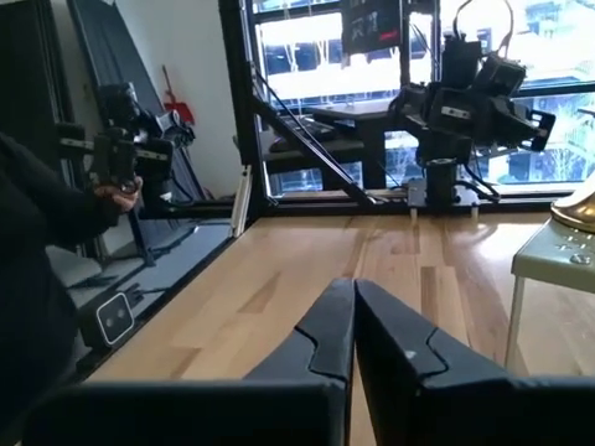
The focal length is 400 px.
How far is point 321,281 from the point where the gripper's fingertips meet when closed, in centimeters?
43.1

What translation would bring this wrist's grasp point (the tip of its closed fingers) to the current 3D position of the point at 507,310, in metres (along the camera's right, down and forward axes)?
(0.210, 0.076, 0.312)

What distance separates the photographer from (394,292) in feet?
1.59

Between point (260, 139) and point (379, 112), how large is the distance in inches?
22.85

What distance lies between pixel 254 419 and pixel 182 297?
0.53 meters

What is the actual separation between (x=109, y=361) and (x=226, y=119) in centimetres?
315.5

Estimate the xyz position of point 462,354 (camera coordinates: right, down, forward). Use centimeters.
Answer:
(2.7, 2.1, 6.3)

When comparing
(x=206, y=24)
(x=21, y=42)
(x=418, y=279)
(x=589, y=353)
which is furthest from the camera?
(x=206, y=24)

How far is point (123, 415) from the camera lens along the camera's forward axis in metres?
0.04

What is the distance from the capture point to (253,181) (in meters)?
0.81

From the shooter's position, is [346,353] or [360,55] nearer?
[346,353]

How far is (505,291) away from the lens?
18.04 inches

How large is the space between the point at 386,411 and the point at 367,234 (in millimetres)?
614

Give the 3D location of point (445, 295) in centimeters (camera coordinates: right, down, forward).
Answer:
(17.5, 8.6, 46.5)

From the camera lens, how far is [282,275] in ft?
1.86

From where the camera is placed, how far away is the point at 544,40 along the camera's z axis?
297.4cm

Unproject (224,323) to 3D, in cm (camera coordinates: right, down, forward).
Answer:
(-8.2, 11.5, 46.3)

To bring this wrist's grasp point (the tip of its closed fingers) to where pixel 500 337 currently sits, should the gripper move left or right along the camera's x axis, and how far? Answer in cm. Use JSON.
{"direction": "right", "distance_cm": 18.1}

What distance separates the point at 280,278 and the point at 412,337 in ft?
1.62

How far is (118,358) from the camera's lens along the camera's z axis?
423mm

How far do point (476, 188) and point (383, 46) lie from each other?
81.0cm

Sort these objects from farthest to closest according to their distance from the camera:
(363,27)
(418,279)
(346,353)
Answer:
(363,27)
(418,279)
(346,353)

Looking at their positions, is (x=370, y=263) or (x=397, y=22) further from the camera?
(x=397, y=22)

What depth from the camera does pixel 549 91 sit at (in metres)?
3.08

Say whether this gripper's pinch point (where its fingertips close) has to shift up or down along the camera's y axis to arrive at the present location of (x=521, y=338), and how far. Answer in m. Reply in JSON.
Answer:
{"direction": "down", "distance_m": 0.093}

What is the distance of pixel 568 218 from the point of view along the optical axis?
0.24 metres

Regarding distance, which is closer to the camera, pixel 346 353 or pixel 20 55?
pixel 346 353
